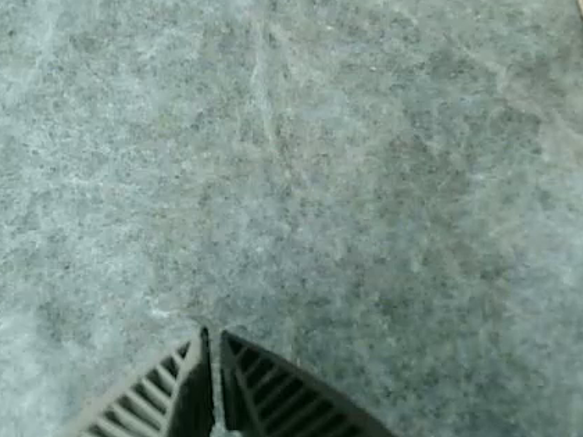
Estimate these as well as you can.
- how far away is the grey bench at pixel x=253, y=129 from the camera in this shot
Round it.
- 0.15 m
- Is the spot at x=432, y=436 less than 0.1 m away from where the picture was taken?
- Nope
- Depth to the spot at x=318, y=60, please. Round it.
- 0.15 m
- Find the real distance, not the image one, between the grey bench at pixel x=253, y=129 and the spot at x=247, y=243. Round it.
- 0.03 m
